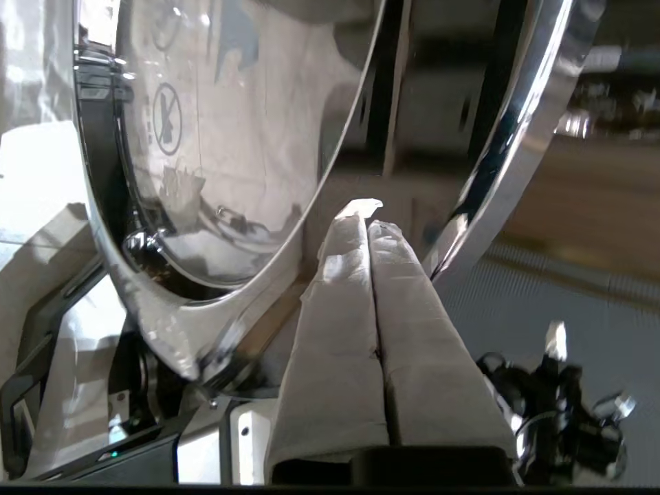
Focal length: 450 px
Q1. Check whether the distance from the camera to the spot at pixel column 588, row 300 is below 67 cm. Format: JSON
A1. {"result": false}

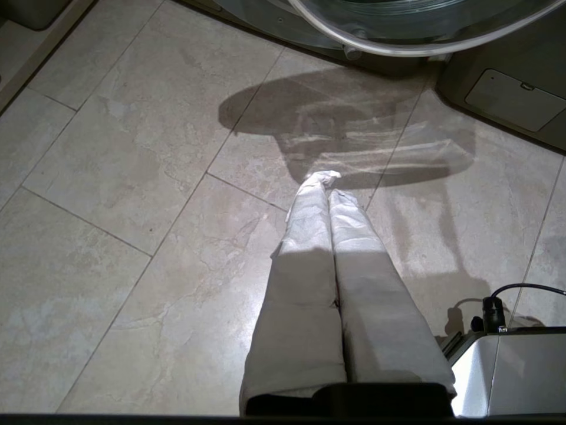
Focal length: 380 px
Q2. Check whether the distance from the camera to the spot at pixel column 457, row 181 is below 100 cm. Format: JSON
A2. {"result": true}

